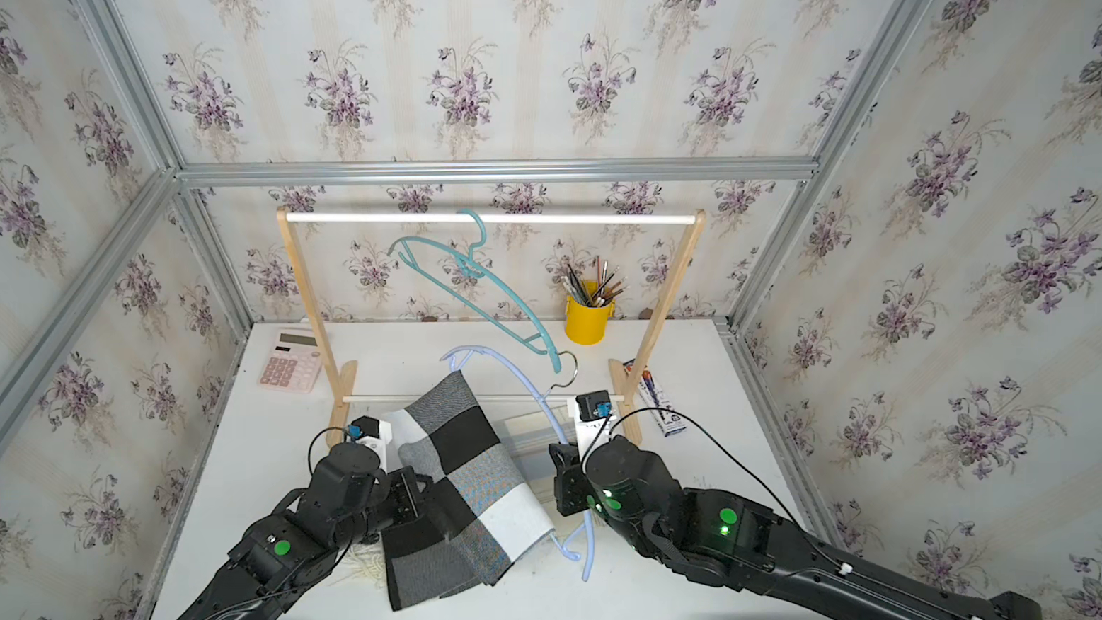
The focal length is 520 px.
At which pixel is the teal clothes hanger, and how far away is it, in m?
(528, 342), 0.819 m
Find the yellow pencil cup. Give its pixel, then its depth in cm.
(586, 325), 116.7 cm
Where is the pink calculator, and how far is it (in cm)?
(291, 362), 112.9 cm
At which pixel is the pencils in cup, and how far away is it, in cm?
(606, 286), 114.1 cm
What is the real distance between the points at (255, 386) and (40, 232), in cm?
48.5
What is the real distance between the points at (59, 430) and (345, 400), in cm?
46.8
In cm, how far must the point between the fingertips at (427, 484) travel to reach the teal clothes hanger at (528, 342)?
26.8
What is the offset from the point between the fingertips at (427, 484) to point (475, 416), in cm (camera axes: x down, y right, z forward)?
-9.4, 6.9, 4.6
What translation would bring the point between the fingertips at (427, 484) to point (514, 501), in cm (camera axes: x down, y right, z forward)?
1.7, 12.3, -2.9
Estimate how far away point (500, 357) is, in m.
0.762
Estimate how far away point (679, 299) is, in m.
1.244
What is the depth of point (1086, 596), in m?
0.585
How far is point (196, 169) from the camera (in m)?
0.959
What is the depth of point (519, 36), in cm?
82.9
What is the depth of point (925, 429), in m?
0.790
